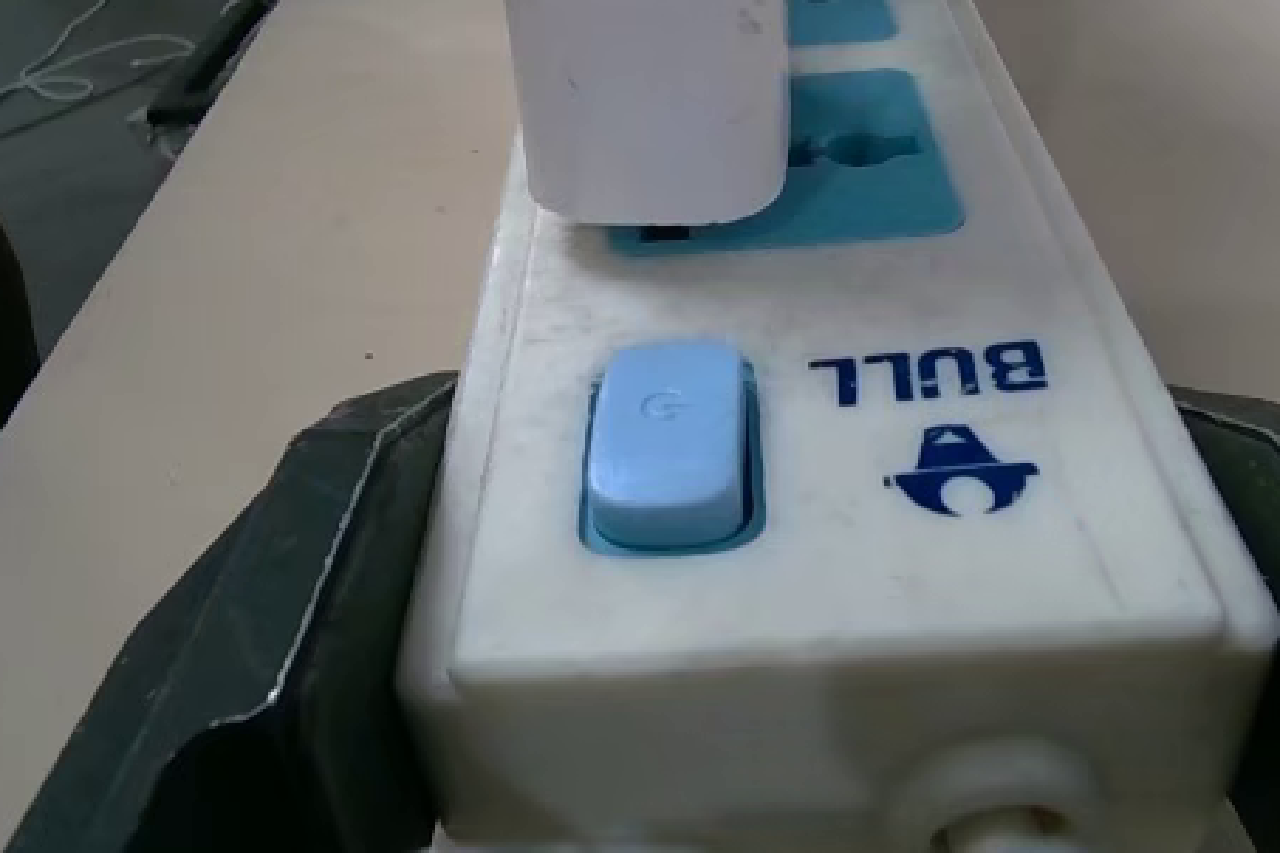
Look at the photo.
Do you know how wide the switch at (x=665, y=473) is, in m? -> ~0.011 m
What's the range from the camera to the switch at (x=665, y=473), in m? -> ~0.071 m
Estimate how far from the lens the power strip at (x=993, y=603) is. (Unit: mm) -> ~66 mm
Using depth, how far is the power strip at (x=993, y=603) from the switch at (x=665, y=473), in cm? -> ~2.2 cm
